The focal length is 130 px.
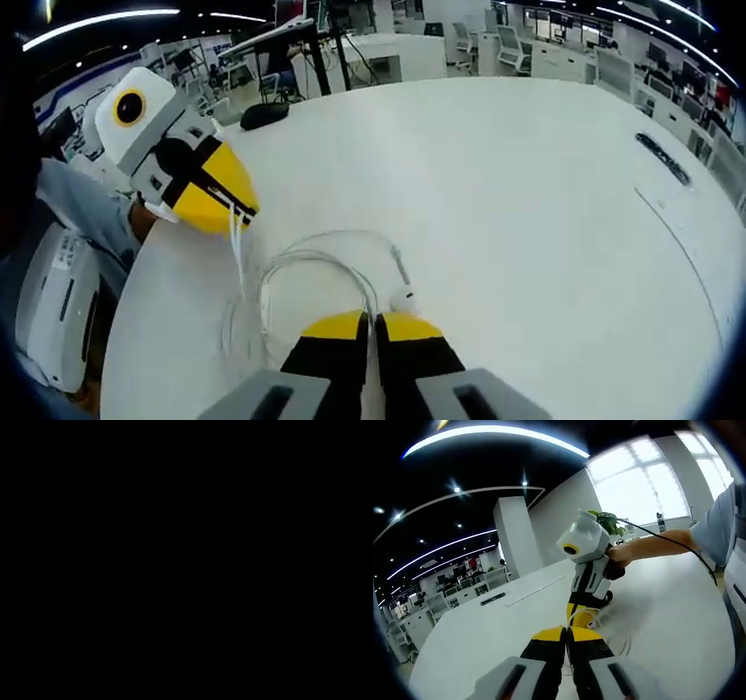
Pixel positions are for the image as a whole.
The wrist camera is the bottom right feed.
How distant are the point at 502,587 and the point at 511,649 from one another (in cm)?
78.4

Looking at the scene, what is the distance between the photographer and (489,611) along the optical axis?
1.347 ft

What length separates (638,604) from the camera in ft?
0.608

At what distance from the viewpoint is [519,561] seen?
2752 millimetres

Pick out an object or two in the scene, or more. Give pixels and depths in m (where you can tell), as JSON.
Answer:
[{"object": "table", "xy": [487, 627], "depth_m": 0.276}, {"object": "cable", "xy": [583, 609]}]

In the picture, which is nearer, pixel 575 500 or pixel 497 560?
pixel 575 500

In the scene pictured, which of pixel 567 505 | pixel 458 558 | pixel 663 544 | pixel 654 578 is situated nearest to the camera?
pixel 663 544

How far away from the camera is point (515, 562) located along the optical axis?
106.24 inches

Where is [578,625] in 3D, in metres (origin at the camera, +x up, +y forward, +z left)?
(-0.098, 0.171, -0.029)

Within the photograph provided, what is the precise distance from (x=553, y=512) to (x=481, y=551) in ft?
11.696

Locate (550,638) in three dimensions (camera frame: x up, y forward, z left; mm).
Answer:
(-59, 82, 7)

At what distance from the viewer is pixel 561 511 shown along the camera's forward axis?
2934 millimetres

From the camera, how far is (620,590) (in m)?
0.268

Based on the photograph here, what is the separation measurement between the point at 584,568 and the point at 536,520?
12.223ft

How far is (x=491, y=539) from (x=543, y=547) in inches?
94.71

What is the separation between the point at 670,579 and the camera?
0.208m

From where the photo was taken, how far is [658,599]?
0.555 ft

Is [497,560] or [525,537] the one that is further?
[497,560]
